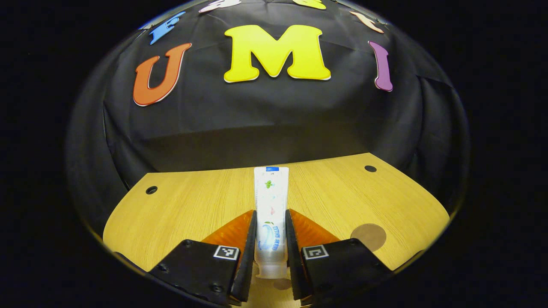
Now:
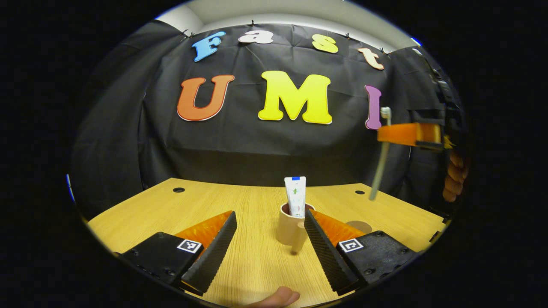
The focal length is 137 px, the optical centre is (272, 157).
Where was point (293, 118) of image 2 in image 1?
[273, 74]
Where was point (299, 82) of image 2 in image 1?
[279, 33]
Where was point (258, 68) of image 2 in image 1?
[221, 27]
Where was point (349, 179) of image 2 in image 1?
[358, 148]
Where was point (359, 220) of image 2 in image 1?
[373, 221]
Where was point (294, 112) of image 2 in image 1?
[274, 67]
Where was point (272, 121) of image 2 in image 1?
[245, 82]
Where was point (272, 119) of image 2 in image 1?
[243, 80]
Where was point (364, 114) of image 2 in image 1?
[372, 71]
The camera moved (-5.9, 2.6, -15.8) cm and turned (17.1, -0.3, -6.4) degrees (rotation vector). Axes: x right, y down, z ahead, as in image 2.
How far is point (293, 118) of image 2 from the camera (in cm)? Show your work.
Same point in image 1: (273, 74)
Lens distortion: too large to triangulate
Depth ≈ 56.5 cm
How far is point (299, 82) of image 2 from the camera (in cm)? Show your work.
Same point in image 1: (279, 33)
Lens distortion: too large to triangulate
Depth ≈ 55.3 cm
